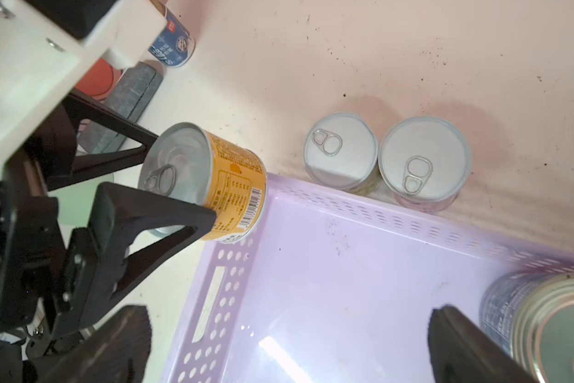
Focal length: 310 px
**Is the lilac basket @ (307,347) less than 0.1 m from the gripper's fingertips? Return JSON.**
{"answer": false}

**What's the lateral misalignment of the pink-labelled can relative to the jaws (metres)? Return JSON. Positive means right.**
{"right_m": 0.114}

